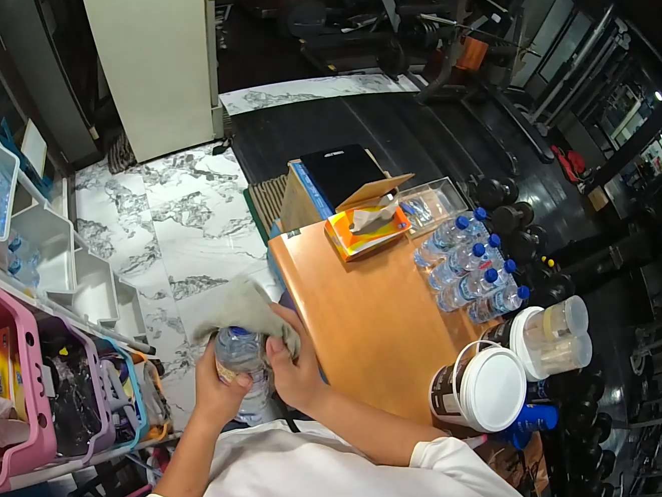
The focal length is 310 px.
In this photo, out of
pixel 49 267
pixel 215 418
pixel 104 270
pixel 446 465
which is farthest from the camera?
pixel 104 270

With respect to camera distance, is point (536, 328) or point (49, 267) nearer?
point (536, 328)

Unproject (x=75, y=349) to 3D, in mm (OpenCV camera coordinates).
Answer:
(-625, 244, 535)

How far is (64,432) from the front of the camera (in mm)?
417

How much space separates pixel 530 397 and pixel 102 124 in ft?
9.38

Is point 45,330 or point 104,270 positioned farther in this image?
point 104,270

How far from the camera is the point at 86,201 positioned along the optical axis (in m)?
1.45

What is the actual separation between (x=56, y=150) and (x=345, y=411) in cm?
203.7

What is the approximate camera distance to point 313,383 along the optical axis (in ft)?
1.09

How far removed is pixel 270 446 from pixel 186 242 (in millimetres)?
1390

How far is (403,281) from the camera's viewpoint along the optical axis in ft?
2.75

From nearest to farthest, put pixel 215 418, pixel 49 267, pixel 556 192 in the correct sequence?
pixel 215 418
pixel 49 267
pixel 556 192

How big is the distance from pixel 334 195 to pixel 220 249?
838 millimetres

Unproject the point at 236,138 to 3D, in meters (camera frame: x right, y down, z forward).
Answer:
(-0.585, -0.723, 1.833)

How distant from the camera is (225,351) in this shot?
11.96 inches

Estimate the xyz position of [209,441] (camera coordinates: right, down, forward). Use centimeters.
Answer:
(-14.7, 24.7, 31.3)

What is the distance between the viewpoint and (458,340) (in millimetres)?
813

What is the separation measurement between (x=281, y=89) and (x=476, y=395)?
94.25 inches

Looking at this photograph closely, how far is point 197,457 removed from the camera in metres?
0.30

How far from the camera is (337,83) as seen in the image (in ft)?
7.94

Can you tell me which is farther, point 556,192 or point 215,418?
point 556,192

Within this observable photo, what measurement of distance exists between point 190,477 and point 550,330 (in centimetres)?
75.4

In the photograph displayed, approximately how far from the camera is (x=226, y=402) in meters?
0.31
